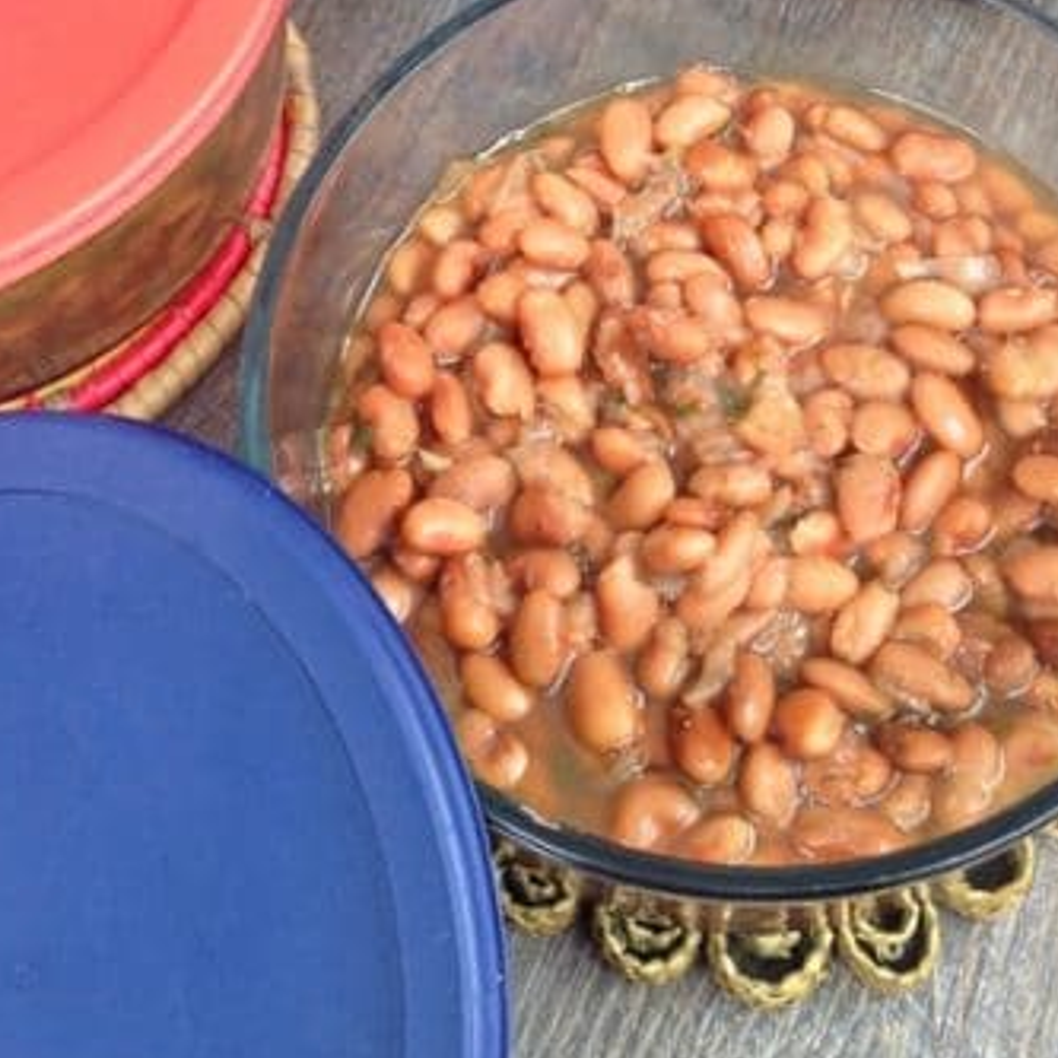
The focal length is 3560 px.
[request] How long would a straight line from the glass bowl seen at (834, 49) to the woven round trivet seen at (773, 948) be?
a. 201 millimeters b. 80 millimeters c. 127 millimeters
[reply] a
